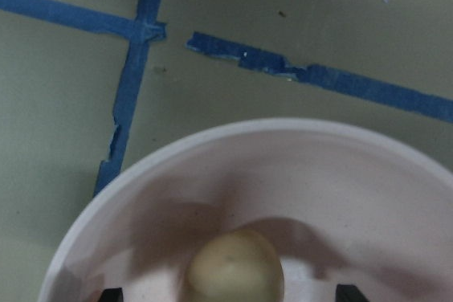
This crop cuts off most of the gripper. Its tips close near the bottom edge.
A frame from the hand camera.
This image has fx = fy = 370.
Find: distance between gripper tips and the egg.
0.9 inches
